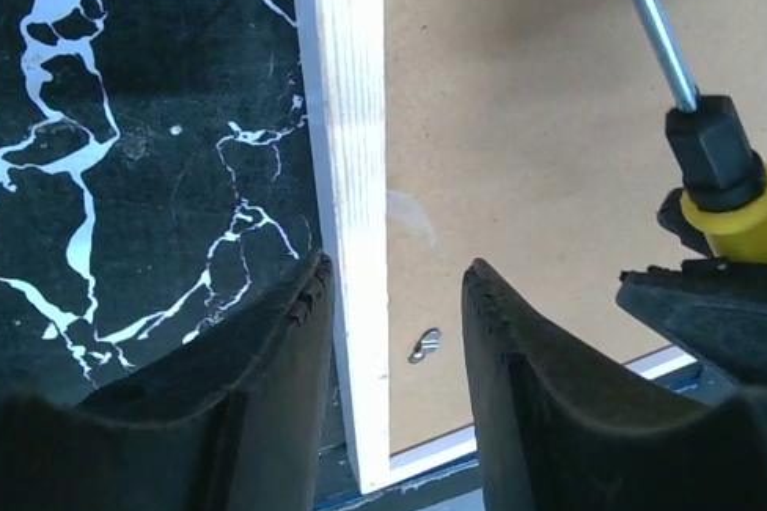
If the image were rotated 180 degrees in its own plane, which side of the small metal clip @ x=429, y=341 would the yellow-handled screwdriver @ x=734, y=187 be on, left or right?
left
If we keep only the pixel columns to the right of the yellow-handled screwdriver @ x=734, y=187's center, is the small metal clip @ x=429, y=341's center kept?
no
If a grayscale depth render shows close things white and distant things black, which would be blacker, the yellow-handled screwdriver @ x=734, y=187 or the small metal clip @ x=429, y=341?
the small metal clip
In top-left-origin pixel coordinates, is the y of the small metal clip @ x=429, y=341 minus the y of the yellow-handled screwdriver @ x=734, y=187 positive or negative?
positive
Rotating the picture 90 degrees counterclockwise, which would sit farther left, the yellow-handled screwdriver @ x=734, y=187 or the small metal clip @ x=429, y=341?
the yellow-handled screwdriver
